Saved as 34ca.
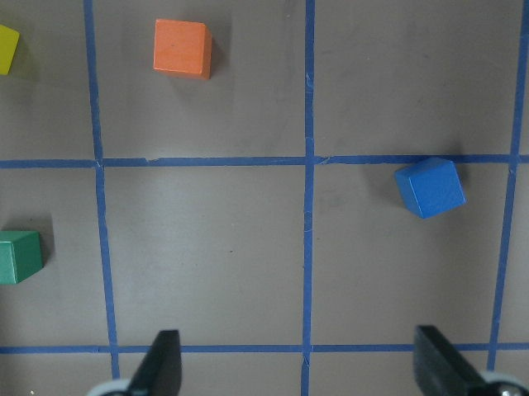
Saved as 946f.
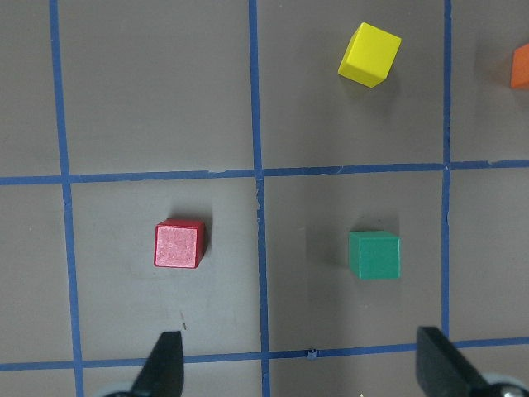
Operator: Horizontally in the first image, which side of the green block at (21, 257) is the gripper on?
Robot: right
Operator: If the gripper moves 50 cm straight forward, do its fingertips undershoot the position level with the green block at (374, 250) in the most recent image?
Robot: Nope
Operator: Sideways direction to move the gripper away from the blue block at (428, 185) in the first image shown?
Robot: left
